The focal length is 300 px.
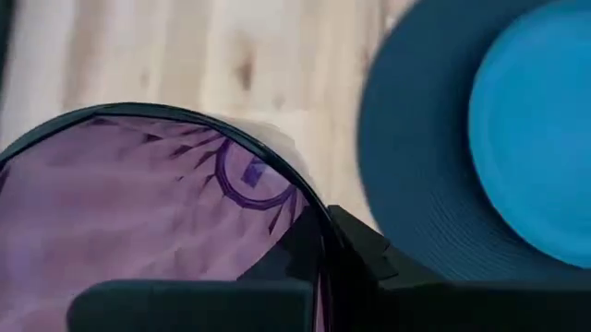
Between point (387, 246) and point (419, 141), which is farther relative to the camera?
point (419, 141)

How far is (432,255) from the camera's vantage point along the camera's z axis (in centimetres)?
29.0

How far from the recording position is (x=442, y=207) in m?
0.294

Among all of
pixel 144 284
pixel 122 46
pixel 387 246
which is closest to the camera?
pixel 144 284

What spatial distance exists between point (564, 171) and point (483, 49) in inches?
5.92

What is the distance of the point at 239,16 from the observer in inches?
11.62

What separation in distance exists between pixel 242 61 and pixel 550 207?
342 mm

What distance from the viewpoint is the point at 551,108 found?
1.007 ft

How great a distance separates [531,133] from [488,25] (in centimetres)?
12.1

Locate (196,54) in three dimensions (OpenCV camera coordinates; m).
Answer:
(-0.099, -0.111, 0.290)

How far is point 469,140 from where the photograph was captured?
288 millimetres

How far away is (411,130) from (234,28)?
0.203 meters

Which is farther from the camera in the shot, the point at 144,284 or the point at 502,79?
the point at 502,79

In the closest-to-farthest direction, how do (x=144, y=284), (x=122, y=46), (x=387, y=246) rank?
(x=144, y=284), (x=387, y=246), (x=122, y=46)

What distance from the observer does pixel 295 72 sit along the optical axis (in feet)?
0.970

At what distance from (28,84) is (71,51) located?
0.164ft

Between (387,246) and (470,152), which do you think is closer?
(387,246)

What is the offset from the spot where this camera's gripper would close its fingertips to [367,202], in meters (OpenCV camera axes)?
(0.057, 0.014, 0.182)

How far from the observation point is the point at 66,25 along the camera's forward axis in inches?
11.15

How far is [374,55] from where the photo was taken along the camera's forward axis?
11.87 inches

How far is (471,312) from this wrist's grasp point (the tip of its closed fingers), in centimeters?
7.6

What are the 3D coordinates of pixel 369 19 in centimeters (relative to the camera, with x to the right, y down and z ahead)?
(7.3, -15.3, 30.4)

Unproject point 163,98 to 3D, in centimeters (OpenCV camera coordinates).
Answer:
(-12.9, -6.8, 28.6)

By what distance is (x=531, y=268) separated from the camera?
0.296 meters

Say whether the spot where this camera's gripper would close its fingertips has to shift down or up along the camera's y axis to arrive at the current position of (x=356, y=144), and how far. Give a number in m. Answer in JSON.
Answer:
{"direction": "up", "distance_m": 0.043}

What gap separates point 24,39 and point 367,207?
0.363 meters

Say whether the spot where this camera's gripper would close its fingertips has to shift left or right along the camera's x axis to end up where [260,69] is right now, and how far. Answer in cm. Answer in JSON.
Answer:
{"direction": "left", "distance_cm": 4.7}
